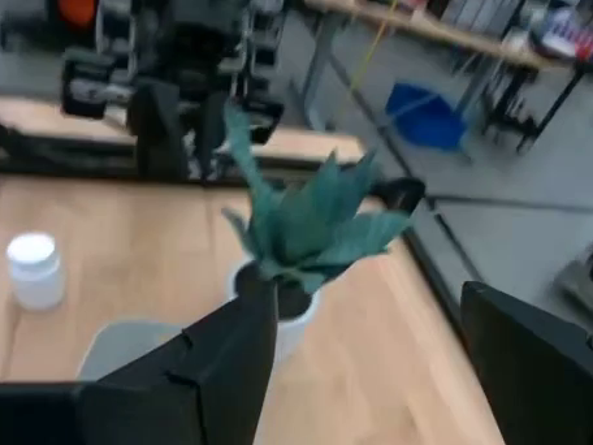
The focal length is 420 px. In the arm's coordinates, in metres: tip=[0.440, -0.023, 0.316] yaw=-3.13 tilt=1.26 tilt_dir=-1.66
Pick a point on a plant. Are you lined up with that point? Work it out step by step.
Plant: at (298, 224)
Spot straight below the gripper: below the picture
Error right in the picture: about 0.003 m
Error up in the picture: about 0.182 m
Picture right, in the arm's axes = (cos(yaw), sin(yaw)) = (cos(-3.13), sin(-3.13)) = (-1.000, -0.012)
Picture up, in the arm's axes = (-sin(yaw), cos(yaw)) = (0.012, -1.000)
Move = error right * picture right + error up * picture up = 0.003 * (-1.000, -0.012) + 0.182 * (0.012, -1.000) = (-0.001, -0.182) m
Target = tip + move = (0.440, -0.023) + (-0.001, -0.182) = (0.439, -0.205) m
Length of the move = sqrt((-0.001)^2 + (-0.182)^2) = 0.182 m
Lined up (within 0.02 m)? 0.182 >= 0.02, so no
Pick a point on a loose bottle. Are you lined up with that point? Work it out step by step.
Loose bottle: at (35, 271)
Spot straight below the gripper: below the picture
Error right in the picture: about -0.207 m
Error up in the picture: about 0.185 m
Picture right, in the arm's axes = (cos(yaw), sin(yaw)) = (cos(-3.13), sin(-3.13)) = (-1.000, -0.012)
Picture up, in the arm's axes = (-sin(yaw), cos(yaw)) = (0.012, -1.000)
Move = error right * picture right + error up * picture up = -0.207 * (-1.000, -0.012) + 0.185 * (0.012, -1.000) = (0.209, -0.183) m
Target = tip + move = (0.440, -0.023) + (0.209, -0.183) = (0.649, -0.206) m
Length of the move = sqrt(0.209^2 + (-0.183)^2) = 0.278 m
Lined up (within 0.02 m)? 0.278 >= 0.02, so no
